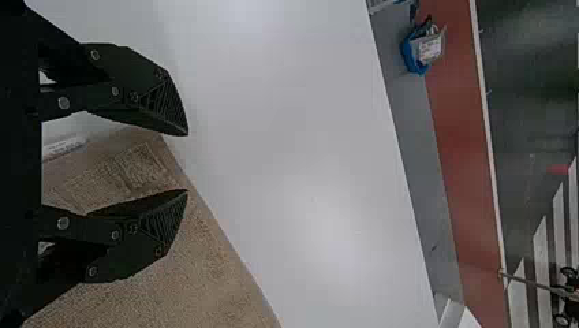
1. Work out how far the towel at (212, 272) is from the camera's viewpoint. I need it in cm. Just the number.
23
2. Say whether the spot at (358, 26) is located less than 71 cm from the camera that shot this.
Yes
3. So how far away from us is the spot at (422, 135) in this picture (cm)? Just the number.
194
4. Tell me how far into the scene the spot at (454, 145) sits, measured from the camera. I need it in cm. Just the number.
222
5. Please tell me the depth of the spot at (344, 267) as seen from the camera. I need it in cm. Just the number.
32
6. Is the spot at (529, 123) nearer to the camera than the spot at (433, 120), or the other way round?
spot at (433, 120)
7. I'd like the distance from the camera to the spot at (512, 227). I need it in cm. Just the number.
315
